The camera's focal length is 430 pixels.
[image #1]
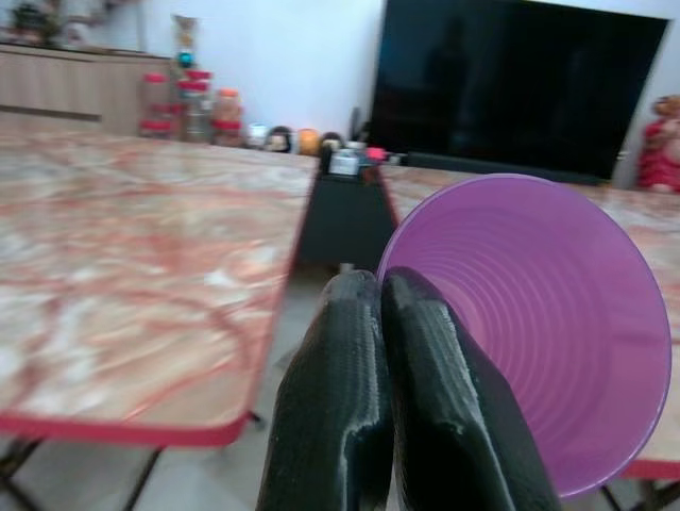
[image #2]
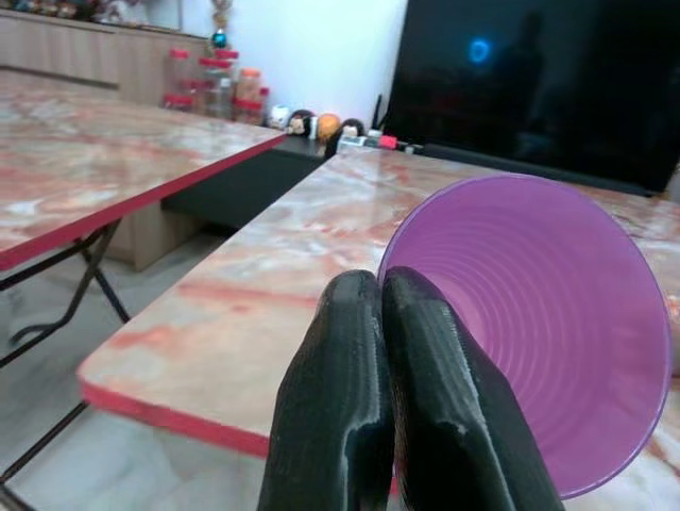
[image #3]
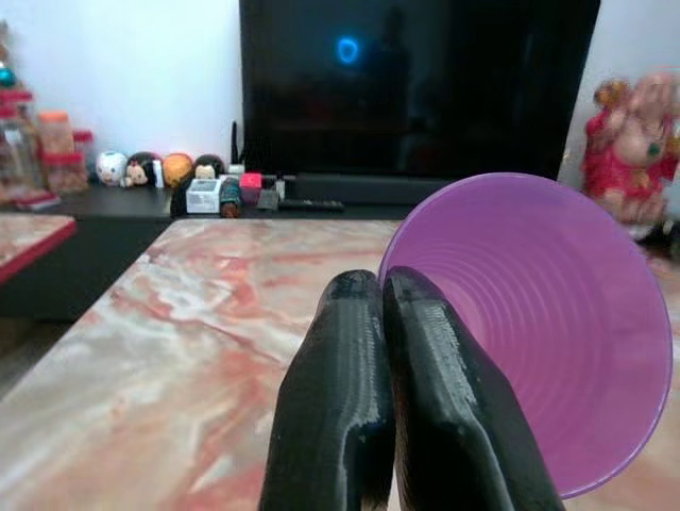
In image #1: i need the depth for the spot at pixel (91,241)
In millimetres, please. Around 484 mm
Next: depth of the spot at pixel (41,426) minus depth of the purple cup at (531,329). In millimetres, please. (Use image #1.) Around 117 mm
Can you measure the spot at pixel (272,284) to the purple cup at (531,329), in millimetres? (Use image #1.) Around 323 mm
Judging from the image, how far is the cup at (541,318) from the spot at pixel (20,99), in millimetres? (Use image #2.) Around 1163 mm
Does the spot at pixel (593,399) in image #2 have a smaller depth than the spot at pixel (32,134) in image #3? Yes
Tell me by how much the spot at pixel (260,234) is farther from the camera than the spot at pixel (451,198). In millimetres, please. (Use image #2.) Around 339 mm
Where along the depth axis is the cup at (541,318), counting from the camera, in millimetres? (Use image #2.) Around 139 mm
